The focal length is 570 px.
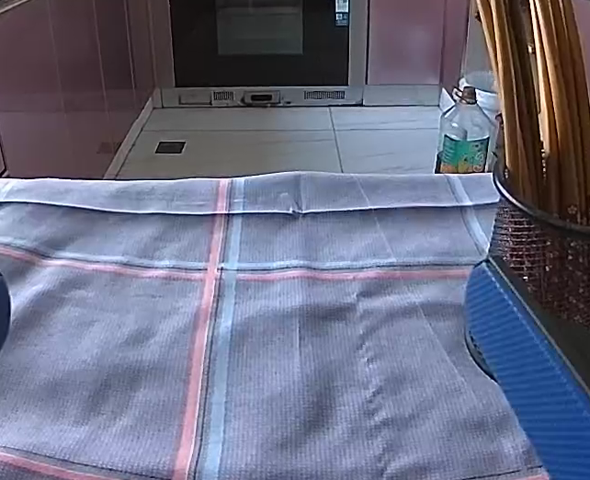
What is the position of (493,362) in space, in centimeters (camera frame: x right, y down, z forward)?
(4.0, 2.6, 10.9)

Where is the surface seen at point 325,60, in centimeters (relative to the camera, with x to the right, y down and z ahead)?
(13.8, -75.8, 232.2)

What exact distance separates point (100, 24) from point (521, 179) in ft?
5.34

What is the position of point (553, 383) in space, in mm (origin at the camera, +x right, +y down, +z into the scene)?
(42, 26, 85)

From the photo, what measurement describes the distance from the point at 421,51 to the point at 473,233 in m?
2.13

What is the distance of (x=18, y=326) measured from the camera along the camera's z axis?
28.4 cm

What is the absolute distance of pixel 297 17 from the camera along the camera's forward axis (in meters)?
2.20

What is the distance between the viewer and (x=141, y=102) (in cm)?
216.7

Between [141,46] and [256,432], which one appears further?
[141,46]

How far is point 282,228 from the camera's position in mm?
378

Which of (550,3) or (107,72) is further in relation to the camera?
(107,72)

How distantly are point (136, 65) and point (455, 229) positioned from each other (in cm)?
193.8

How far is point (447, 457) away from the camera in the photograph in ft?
0.76

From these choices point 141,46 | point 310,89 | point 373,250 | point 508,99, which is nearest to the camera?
point 508,99

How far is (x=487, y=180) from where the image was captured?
0.42 m

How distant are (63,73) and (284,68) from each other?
1199 millimetres

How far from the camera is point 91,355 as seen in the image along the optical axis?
27.6 centimetres

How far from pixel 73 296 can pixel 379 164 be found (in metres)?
1.78

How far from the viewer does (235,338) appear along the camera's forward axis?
0.968 feet

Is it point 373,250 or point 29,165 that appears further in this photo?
point 29,165

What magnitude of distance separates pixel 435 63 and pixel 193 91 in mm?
1072

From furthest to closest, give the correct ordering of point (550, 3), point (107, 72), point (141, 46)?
point (141, 46)
point (107, 72)
point (550, 3)

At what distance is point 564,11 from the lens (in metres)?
0.22
